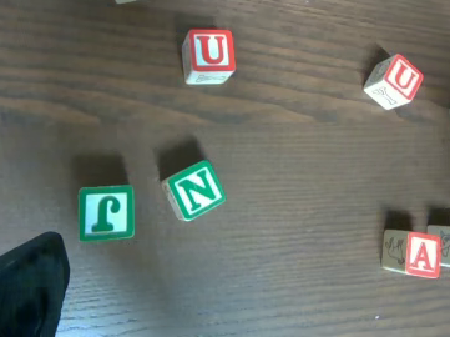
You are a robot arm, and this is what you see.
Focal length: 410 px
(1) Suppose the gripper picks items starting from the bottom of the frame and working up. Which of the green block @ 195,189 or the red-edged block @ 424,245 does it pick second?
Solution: The green block
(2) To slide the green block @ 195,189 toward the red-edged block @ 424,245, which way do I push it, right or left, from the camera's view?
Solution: Right
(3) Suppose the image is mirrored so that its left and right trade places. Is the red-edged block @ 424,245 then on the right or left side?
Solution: Left
